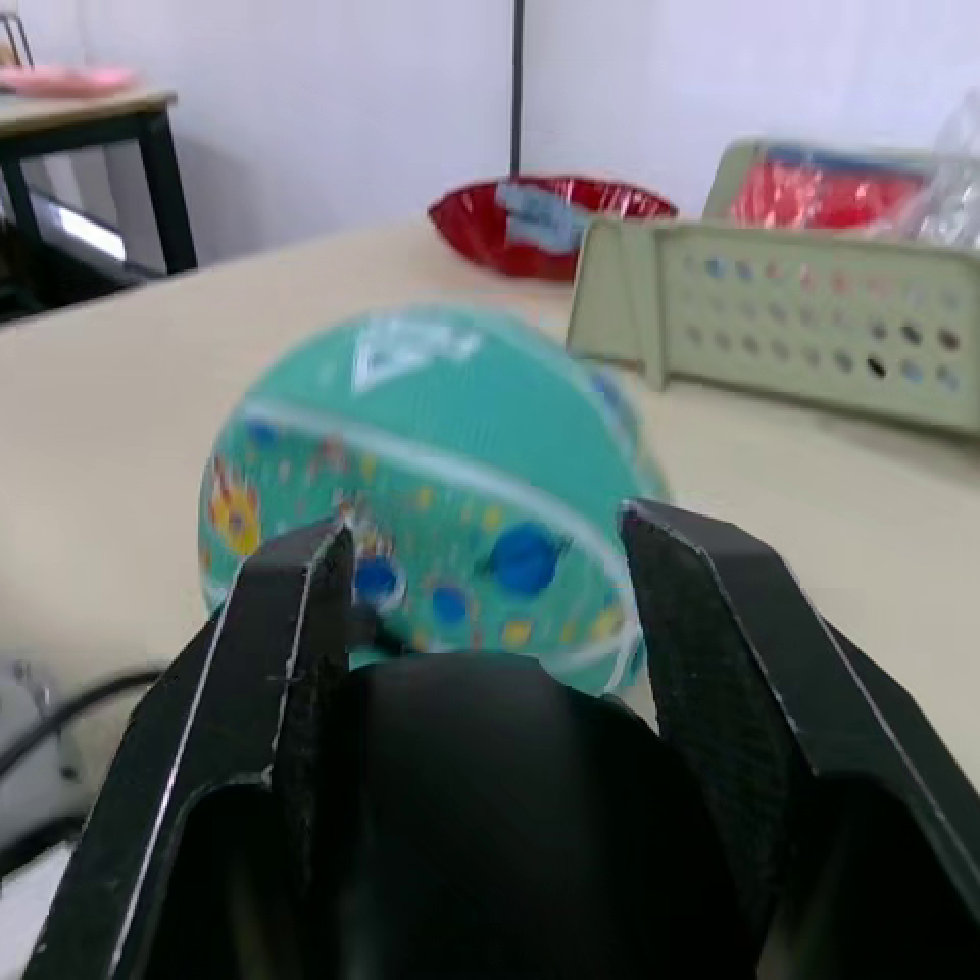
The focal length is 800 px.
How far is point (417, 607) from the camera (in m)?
0.233
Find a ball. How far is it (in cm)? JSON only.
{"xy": [478, 458], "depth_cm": 22.9}
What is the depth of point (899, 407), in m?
0.471
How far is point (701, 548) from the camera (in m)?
0.075
